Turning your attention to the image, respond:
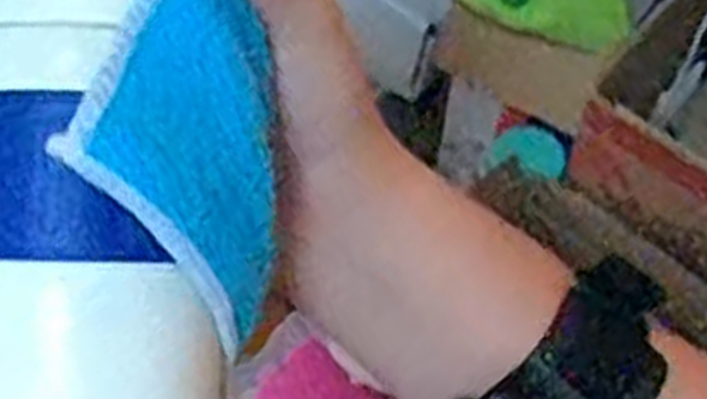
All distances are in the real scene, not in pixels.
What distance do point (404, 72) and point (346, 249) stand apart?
468 mm

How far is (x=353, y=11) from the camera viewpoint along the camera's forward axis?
0.789m

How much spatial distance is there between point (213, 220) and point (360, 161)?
0.058 meters

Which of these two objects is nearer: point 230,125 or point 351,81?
point 230,125

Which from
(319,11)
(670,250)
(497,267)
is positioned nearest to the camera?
(319,11)

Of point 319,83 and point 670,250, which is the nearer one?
point 319,83

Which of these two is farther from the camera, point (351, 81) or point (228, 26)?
point (351, 81)

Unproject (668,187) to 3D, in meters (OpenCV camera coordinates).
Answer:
(0.155, -0.006, 0.637)

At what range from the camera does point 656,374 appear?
0.366m

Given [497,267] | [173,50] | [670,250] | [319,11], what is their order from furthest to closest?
[670,250], [497,267], [319,11], [173,50]

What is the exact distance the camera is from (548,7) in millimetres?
663

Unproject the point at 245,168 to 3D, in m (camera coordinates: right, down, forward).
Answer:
(-0.025, -0.007, 0.300)

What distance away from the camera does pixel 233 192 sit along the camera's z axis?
29.8 cm

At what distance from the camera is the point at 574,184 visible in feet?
2.235

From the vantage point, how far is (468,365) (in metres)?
0.356

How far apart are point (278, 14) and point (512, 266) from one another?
0.328 ft

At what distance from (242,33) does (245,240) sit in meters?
0.049

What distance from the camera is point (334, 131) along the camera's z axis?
0.333 metres

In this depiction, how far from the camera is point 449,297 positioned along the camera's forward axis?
1.155 feet

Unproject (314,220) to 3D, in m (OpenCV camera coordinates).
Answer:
(-0.011, 0.006, 0.347)

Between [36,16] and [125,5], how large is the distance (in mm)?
22

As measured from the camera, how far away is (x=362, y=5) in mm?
786
